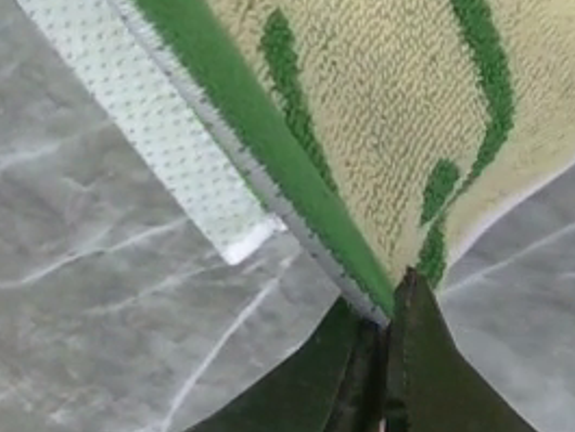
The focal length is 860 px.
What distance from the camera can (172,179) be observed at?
206mm

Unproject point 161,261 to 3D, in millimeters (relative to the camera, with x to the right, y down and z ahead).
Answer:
(-30, 11, 218)

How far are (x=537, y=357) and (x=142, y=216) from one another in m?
0.12

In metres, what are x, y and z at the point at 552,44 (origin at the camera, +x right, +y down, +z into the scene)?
(0.055, -0.036, 0.170)

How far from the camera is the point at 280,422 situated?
0.09 m

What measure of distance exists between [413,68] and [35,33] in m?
0.08

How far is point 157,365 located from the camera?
233mm

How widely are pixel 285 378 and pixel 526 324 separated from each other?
0.15 m

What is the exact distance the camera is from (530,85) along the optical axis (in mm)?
171

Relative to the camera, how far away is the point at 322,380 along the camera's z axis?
0.10 metres

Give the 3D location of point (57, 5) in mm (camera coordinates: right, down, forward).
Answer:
(-47, -44, 186)

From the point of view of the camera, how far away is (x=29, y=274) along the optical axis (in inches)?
8.60

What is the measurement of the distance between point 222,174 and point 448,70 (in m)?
0.07

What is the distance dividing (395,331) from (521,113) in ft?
0.25

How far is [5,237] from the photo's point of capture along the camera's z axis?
213 millimetres

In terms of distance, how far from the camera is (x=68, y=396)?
0.24 meters

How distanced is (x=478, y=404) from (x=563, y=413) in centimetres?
17.6

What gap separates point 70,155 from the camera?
20.3cm
